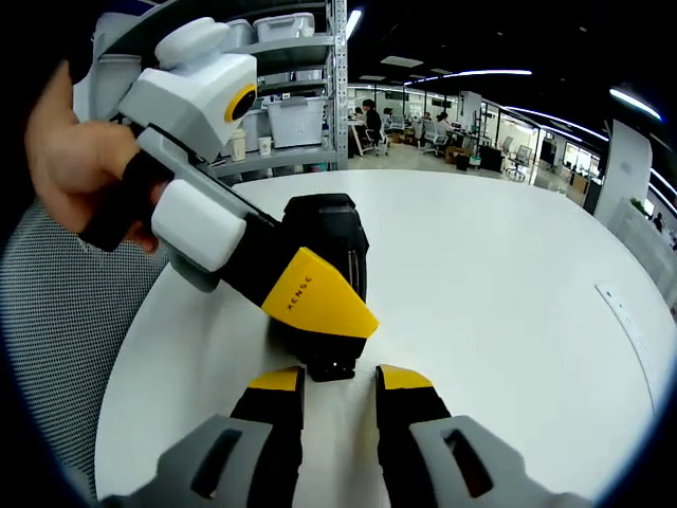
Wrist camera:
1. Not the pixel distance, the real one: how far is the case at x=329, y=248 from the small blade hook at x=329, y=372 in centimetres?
~7.1 cm
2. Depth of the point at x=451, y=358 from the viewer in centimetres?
~12.7 cm
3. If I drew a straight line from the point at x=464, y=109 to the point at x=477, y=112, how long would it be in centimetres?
~54.6 cm
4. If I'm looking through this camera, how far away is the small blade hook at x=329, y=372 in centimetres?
~11.6 cm
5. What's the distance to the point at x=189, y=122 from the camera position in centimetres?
~6.8 cm
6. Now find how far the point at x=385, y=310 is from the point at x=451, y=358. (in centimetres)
~6.1 cm
